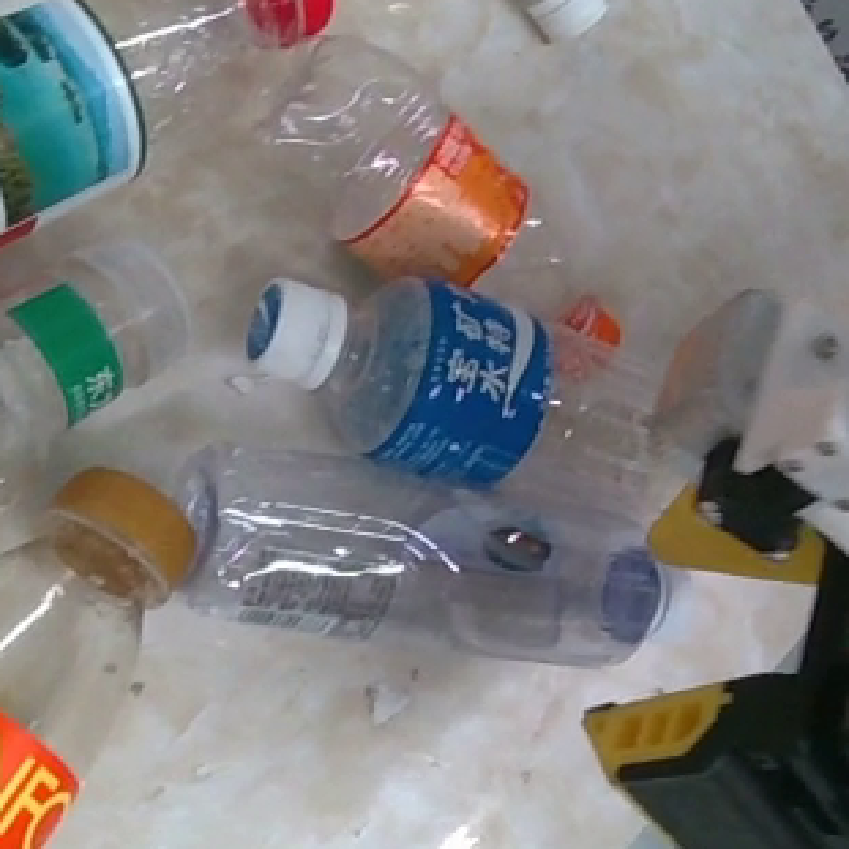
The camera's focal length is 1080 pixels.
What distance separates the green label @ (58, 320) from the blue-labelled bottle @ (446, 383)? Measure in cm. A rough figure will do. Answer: ~11 cm
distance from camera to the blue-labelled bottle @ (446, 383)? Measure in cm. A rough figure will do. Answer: ~33 cm
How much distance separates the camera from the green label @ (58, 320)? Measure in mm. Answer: ~277 mm
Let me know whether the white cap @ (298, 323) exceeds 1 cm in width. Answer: yep
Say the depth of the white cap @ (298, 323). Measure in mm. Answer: ~319 mm
